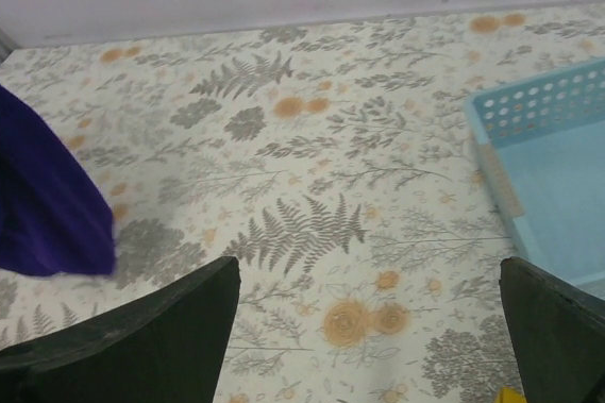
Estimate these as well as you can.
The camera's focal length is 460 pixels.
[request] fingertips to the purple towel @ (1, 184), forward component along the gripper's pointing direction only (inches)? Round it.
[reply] 6 in
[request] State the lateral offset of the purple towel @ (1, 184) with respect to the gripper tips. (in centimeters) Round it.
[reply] Left: 29 cm
